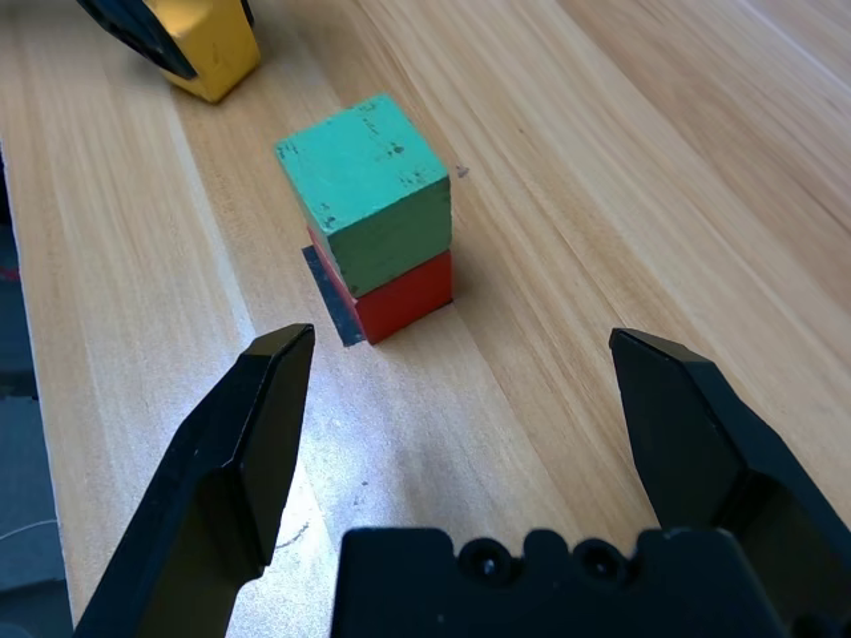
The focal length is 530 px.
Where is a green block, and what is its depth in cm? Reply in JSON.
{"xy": [378, 185], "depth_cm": 15.0}
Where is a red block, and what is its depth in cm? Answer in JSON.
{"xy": [407, 295], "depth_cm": 19.5}
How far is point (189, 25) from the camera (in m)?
0.244
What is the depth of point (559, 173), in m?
0.244
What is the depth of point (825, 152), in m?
0.240
